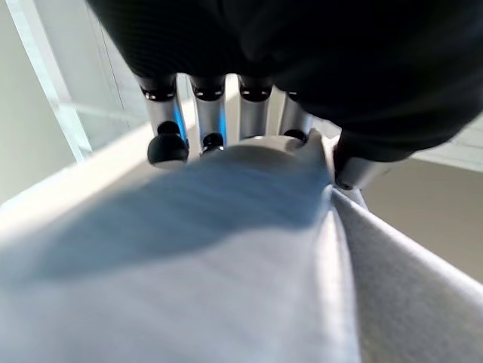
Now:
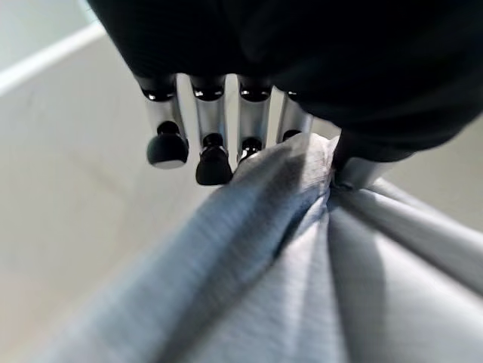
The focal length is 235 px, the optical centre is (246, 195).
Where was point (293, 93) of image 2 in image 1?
on the gripper
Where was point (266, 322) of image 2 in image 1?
out of view
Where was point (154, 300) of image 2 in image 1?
out of view
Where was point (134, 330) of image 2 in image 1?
out of view
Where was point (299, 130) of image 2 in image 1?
on the gripper
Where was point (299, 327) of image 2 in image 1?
out of view
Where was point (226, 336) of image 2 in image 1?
out of view
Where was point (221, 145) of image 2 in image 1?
on the gripper
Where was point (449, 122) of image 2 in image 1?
on the gripper
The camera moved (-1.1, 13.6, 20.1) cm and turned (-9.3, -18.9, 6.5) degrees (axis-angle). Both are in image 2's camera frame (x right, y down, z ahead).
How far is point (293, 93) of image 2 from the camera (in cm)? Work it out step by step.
Match in image 1: it moves with the camera, so can't triangulate
Depth by eye ≈ 7.3 cm
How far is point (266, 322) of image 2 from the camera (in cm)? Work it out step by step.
Match in image 1: out of view, so can't triangulate
Depth by eye ≈ 7.0 cm
